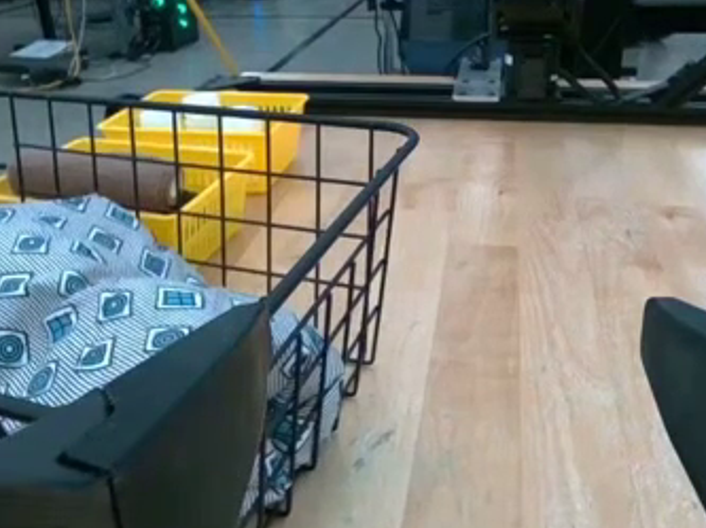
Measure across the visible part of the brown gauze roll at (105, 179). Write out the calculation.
Actual size ~ 10.9 cm
Edge pixels: (7, 168), (175, 187)
Apparent size = sqrt((175 - 7)**2 + (187 - 168)**2) = 169 px
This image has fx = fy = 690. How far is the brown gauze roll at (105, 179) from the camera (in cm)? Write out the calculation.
Depth = focal length * actual size / apparent size = 690 * 10.9 / 169 = 44.5 cm
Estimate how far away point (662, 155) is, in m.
0.65
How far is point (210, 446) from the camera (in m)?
0.08
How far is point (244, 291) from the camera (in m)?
0.45
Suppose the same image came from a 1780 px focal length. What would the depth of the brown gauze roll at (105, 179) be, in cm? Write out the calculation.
Depth = focal length * actual size / apparent size = 1780 * 10.9 / 169 = 114.8 cm
